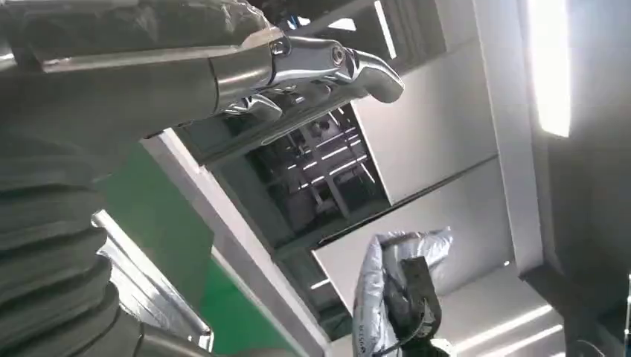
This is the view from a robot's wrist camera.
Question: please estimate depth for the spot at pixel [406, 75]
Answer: around 232.3 cm

